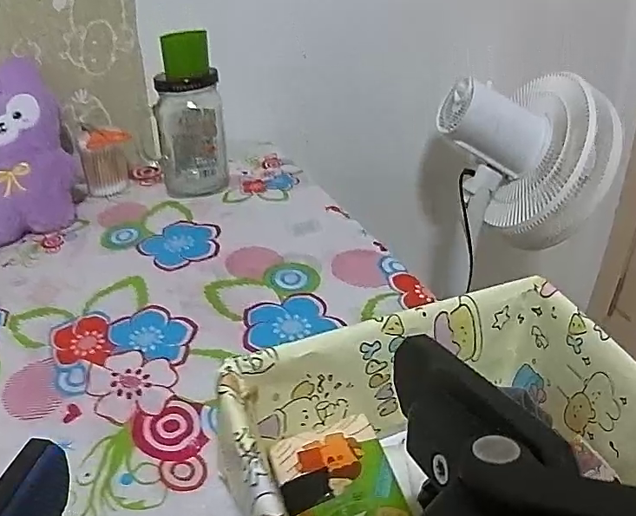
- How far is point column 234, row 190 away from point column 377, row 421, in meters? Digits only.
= 0.389
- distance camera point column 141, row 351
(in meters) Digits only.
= 0.378
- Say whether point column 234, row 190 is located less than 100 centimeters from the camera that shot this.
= Yes
